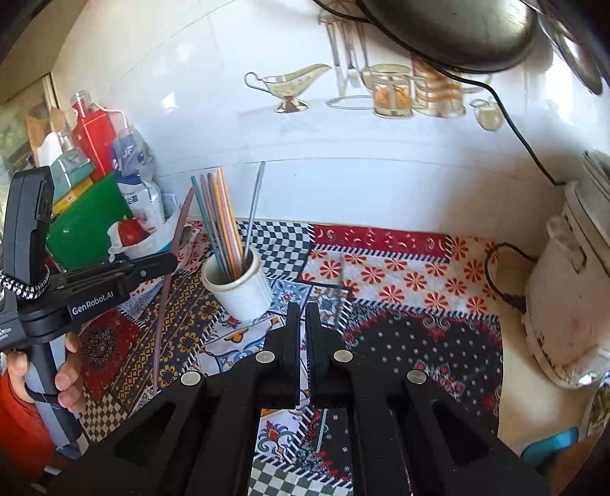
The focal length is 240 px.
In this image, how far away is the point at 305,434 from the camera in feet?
0.723

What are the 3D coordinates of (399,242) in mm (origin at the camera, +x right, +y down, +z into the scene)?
(173, -16, 376)

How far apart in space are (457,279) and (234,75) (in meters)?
0.491

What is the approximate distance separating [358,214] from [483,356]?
0.309 metres

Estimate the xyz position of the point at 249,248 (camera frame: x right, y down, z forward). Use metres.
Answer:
(-0.071, -0.005, 0.344)

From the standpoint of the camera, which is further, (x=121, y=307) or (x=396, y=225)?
(x=121, y=307)

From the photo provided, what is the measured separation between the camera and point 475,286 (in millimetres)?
309

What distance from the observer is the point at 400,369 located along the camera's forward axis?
255 mm

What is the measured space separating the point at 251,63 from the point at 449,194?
356 millimetres

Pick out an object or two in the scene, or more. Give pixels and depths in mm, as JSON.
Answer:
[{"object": "green chopstick", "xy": [323, 424], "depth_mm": 228}]

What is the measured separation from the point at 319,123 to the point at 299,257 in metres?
0.241

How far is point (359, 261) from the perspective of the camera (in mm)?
406

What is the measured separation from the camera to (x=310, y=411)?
24.3 centimetres

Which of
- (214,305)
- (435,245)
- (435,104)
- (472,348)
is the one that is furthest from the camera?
(214,305)

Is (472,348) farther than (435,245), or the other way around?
(435,245)

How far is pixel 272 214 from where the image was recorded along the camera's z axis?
1.542 feet

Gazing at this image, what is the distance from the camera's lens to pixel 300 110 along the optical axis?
298 mm

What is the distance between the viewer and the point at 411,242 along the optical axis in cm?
36.6
